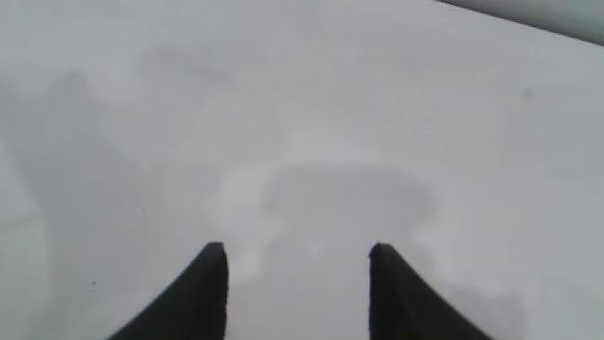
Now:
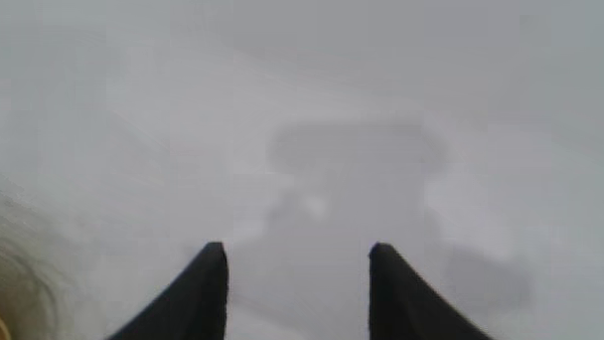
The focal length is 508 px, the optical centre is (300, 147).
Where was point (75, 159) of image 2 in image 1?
[87, 218]
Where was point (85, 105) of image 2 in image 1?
[101, 165]
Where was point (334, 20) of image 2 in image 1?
[344, 86]
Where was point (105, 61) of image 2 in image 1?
[122, 121]
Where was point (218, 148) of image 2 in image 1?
[230, 209]
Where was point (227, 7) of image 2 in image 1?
[242, 72]
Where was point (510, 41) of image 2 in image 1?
[513, 110]
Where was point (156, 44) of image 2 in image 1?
[172, 106]
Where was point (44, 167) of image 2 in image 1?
[56, 225]
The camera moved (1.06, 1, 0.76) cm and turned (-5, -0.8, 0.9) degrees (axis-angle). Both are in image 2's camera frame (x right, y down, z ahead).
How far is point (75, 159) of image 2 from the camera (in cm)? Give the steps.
Same point in image 1: (87, 218)
Lens distortion: small
Without the rotation = (87, 218) rotated by (5, 0.8, -0.9) degrees = (98, 176)
Disparity in x = 98 − 75 = 23 px
Pixels from centre = 98 − 300 = -202 px
Depth = (focal length × move right − pixels from centre × move ahead) ÷ disparity = (508 × 1.06 − (-202) × 0.76) ÷ 23 = (538.48 − (-153.52)) ÷ 23 = 692 ÷ 23 = 30.1 cm
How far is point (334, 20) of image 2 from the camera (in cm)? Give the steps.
Same point in image 1: (344, 86)
Lens distortion: small
Without the rotation = (344, 86) rotated by (5, 0.8, -0.9) degrees = (351, 40)
Disparity in y = 40 − 20 = 20 px
Pixels from centre = 40 − 147 = -107 px
Depth = (focal length × move down − pixels from centre × move ahead) ÷ disparity = (508 × 1 − (-107) × 0.76) ÷ 20 = (508 − (-81.32)) ÷ 20 = 589.32 ÷ 20 = 29.5 cm
